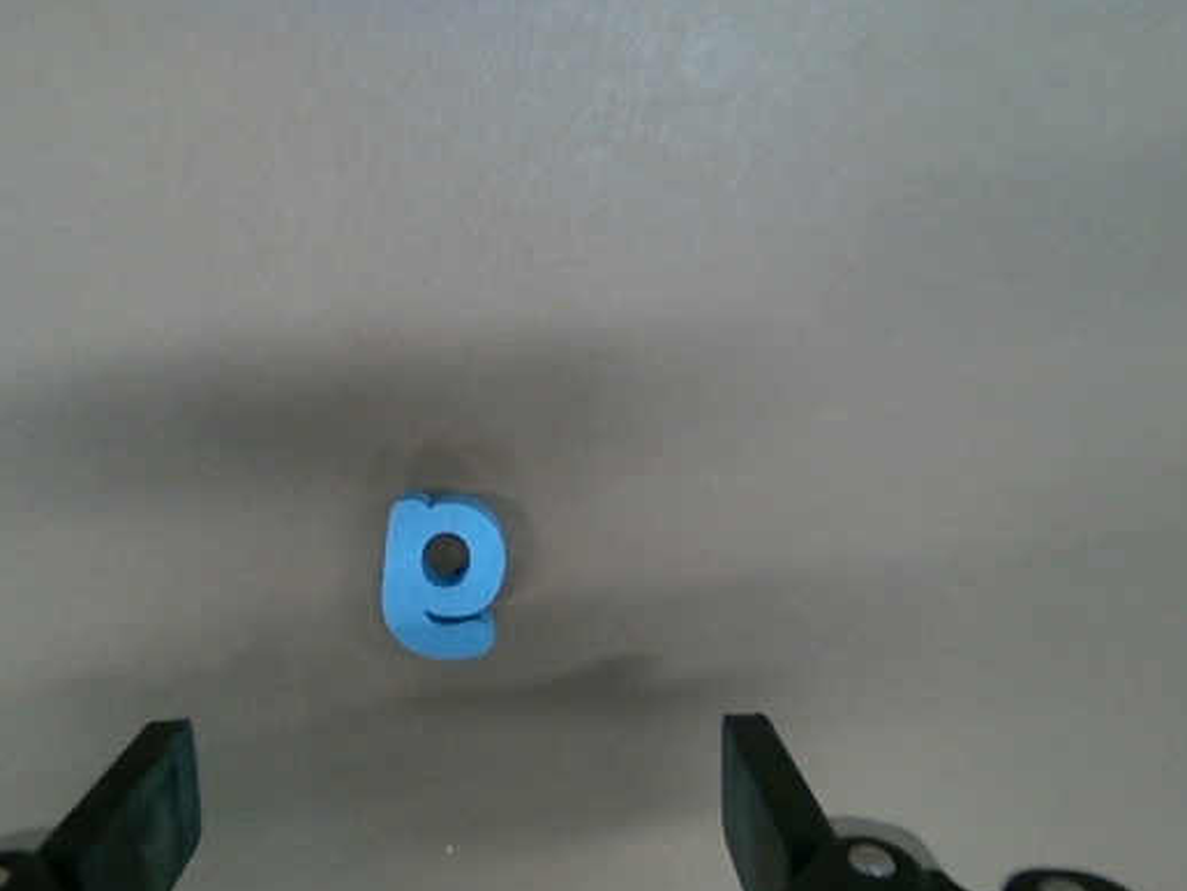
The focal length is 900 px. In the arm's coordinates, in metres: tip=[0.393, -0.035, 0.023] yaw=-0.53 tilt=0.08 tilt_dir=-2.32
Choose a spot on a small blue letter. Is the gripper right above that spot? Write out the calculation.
Small blue letter: pixel (439, 619)
Going straight down, the gripper lands at: (471, 655)
Error right in the image ≈ -0.006 m
Error up in the image ≈ 0.012 m
Image right, in the arm's axes = (cos(yaw), sin(yaw)) = (cos(-0.53), sin(-0.53)) = (0.863, -0.506)
Image up, in the arm's axes = (-sin(yaw), cos(yaw)) = (0.506, 0.863)
Move = error right × image right + error up × image up = -0.006 × (0.863, -0.506) + 0.012 × (0.506, 0.863) = (0.001, 0.013) m
New position = tip + move = (0.393, -0.035) + (0.001, 0.013) = (0.394, -0.022) m
Distance to move = √(0.001² + 0.013²) = 0.013 m
Lined up (within 0.02 m)? 0.013 < 0.02, so yes
